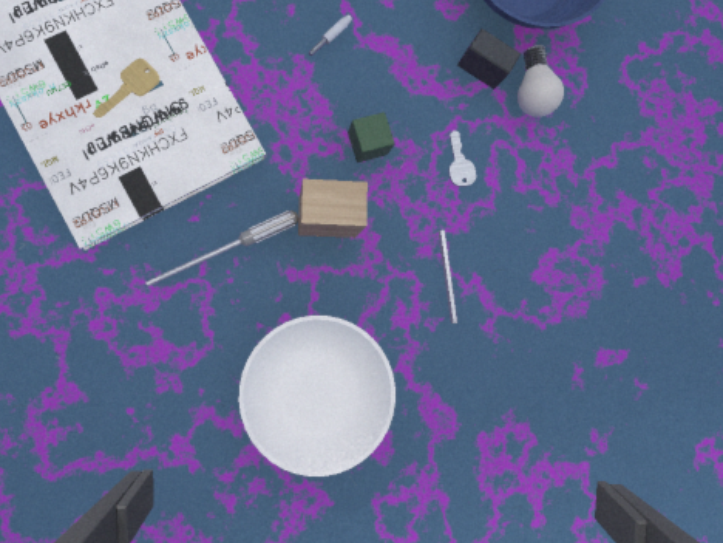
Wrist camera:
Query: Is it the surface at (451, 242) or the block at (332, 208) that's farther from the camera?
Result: the surface at (451, 242)
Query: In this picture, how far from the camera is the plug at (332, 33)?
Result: 0.404 meters
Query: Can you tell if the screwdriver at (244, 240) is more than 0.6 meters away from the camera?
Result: nope
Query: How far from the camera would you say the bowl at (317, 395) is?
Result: 0.376 meters
